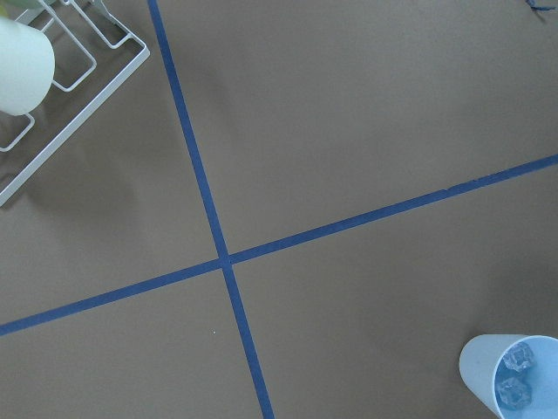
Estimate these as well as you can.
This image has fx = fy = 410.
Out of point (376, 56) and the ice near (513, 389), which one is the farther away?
Point (376, 56).
